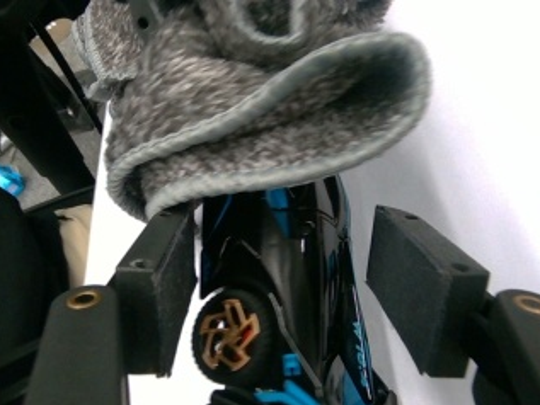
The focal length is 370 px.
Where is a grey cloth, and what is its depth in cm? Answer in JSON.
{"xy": [275, 91], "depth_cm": 7.5}
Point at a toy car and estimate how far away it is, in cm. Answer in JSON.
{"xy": [280, 346], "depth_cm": 7.6}
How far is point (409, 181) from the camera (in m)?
0.165
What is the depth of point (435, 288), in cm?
6.9
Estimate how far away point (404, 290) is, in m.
0.080
